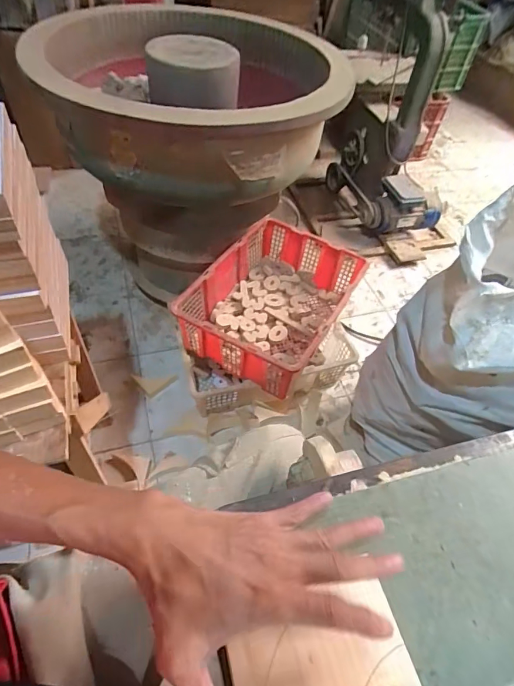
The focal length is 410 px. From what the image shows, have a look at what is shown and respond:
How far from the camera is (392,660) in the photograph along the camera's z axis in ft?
0.921

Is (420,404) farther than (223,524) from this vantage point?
Yes

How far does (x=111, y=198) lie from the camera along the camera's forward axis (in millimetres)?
1064

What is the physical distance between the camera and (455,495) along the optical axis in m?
0.395

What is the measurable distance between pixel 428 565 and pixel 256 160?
0.806 metres

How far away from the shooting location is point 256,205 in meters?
1.076

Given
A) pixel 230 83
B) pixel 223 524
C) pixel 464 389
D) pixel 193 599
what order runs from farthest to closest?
1. pixel 230 83
2. pixel 464 389
3. pixel 223 524
4. pixel 193 599

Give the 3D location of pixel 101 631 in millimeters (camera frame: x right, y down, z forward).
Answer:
(-147, 272, 384)

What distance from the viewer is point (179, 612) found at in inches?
9.37

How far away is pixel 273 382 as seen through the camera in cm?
98.9

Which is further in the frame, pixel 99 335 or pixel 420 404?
pixel 99 335

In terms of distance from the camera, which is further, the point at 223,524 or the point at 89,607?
the point at 89,607

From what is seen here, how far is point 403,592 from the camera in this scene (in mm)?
333

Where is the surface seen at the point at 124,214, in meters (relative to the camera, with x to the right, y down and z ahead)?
(-0.359, -0.350, 1.105)

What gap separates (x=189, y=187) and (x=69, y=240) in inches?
37.04

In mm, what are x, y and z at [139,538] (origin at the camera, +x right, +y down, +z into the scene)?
(-73, 121, 253)

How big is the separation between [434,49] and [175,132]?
0.963m

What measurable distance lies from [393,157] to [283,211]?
53.2cm

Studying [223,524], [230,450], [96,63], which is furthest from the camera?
[96,63]

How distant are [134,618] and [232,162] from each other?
2.625ft

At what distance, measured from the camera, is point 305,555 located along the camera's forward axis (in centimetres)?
27.2

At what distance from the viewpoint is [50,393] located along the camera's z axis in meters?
0.539

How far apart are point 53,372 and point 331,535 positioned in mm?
533
